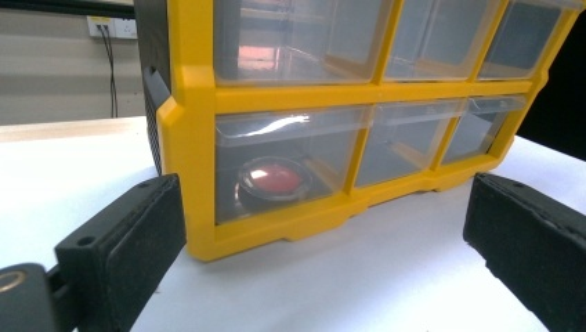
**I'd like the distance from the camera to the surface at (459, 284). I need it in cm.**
22.2 centimetres

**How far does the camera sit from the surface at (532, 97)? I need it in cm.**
33.6 centimetres

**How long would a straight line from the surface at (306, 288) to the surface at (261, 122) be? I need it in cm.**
11.3 centimetres

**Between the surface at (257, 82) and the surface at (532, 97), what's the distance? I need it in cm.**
33.8 centimetres

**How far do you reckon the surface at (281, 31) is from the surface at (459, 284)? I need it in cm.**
21.5 centimetres

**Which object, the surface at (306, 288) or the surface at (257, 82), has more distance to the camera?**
the surface at (306, 288)

